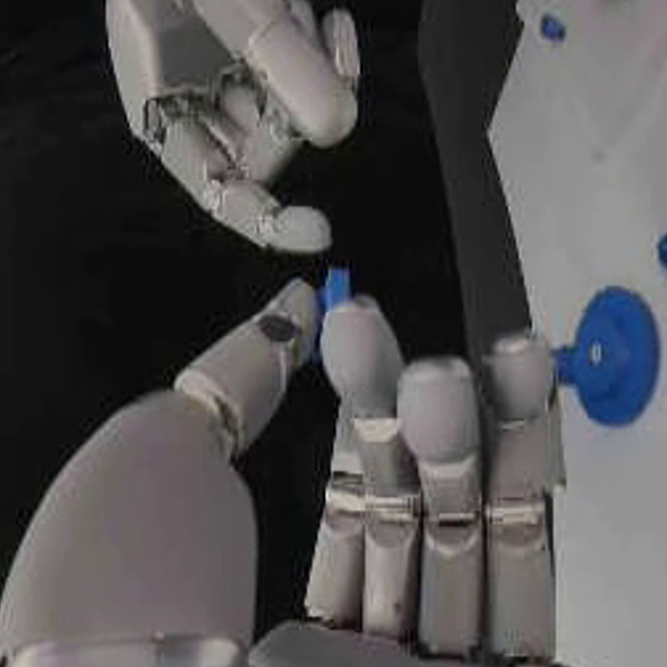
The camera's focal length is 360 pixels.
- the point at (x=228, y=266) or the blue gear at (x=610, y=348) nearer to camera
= blue gear at (x=610, y=348)
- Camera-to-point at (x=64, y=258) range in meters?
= 0.750
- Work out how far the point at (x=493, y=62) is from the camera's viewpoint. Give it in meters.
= 0.339
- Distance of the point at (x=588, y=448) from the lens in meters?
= 0.188
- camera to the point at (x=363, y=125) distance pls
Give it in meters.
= 0.871
